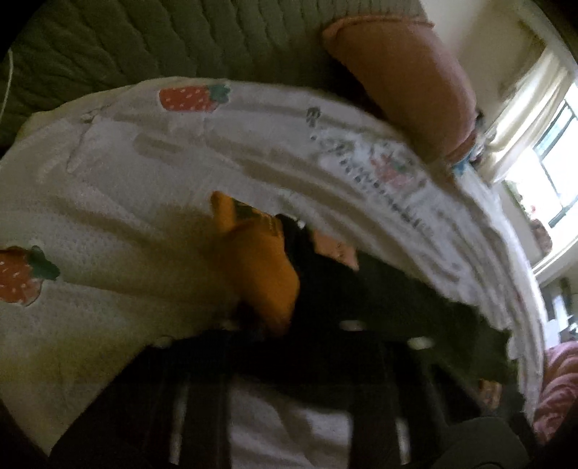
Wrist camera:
**Need the farther of the spot at x=124, y=161 and the spot at x=413, y=300 from the camera.
[A] the spot at x=124, y=161
[B] the spot at x=413, y=300**
B

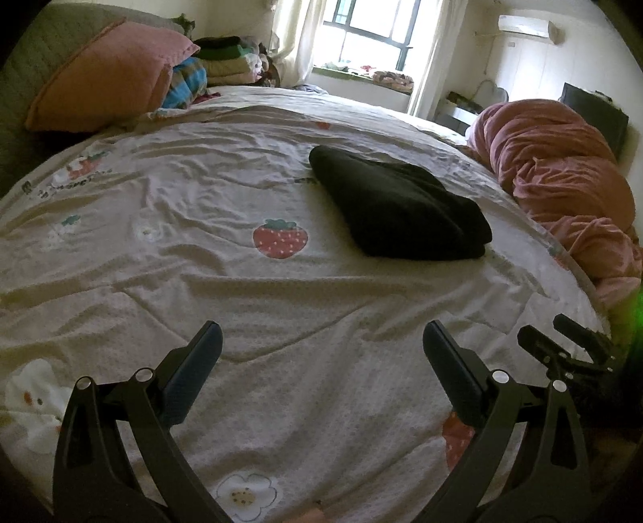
**Need the farther of the striped cushion @ x=185, y=81 and the spot at x=467, y=314 from the camera.
[A] the spot at x=467, y=314
[B] the striped cushion @ x=185, y=81**
B

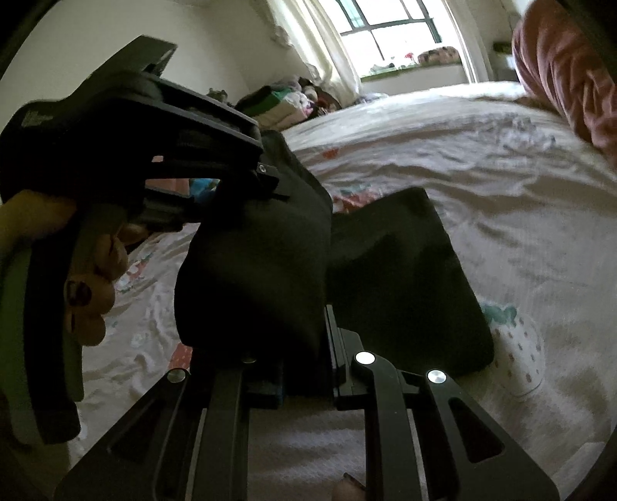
**Need the farther of the spot at x=268, y=431 and the spot at x=385, y=134 from the camera.
[A] the spot at x=268, y=431
[B] the spot at x=385, y=134**
B

